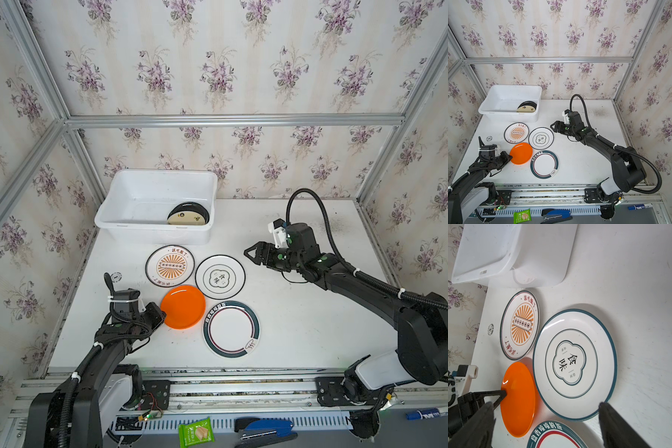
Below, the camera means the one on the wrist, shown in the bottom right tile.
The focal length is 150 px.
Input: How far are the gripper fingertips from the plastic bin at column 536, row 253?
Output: Approx. 0.224m
